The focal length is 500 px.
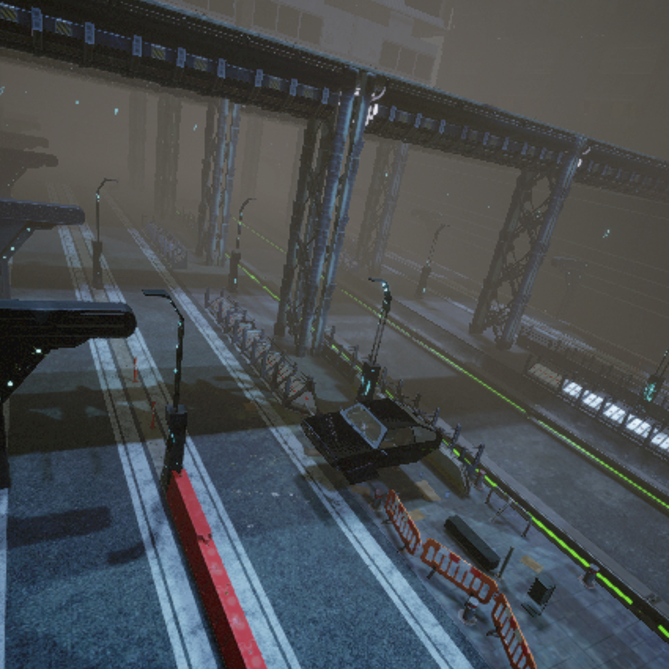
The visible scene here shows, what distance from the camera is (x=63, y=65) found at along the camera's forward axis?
2828 centimetres

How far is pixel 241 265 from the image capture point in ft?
135

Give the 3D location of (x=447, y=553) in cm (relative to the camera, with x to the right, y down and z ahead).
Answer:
(283, 549, 1213)

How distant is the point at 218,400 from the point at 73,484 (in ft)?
21.0

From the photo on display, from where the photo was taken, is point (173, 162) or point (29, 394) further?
point (173, 162)

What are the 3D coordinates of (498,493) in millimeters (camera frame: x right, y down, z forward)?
(6043, 5921, 18163)

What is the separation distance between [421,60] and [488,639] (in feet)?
225

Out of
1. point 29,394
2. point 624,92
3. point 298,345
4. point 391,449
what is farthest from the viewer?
point 624,92

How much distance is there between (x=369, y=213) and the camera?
4354 centimetres

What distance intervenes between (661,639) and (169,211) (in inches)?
2026

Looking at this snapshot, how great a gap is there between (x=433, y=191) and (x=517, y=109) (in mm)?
18096

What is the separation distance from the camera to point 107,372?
19171mm

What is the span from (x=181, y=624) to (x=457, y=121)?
22.2 meters

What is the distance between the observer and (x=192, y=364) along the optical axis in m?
21.2

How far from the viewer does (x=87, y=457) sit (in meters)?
14.3

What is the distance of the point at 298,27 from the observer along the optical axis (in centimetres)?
5733

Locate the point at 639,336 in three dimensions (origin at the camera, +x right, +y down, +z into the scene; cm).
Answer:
(2215, 27, 3690)

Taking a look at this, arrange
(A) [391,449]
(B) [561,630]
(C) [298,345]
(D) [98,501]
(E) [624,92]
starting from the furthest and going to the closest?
1. (E) [624,92]
2. (C) [298,345]
3. (A) [391,449]
4. (D) [98,501]
5. (B) [561,630]

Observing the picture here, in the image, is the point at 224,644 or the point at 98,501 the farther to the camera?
the point at 98,501

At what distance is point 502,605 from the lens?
11.0m

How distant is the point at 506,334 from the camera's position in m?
30.8

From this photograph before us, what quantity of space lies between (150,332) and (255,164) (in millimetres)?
46791

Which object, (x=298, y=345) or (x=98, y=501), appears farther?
(x=298, y=345)
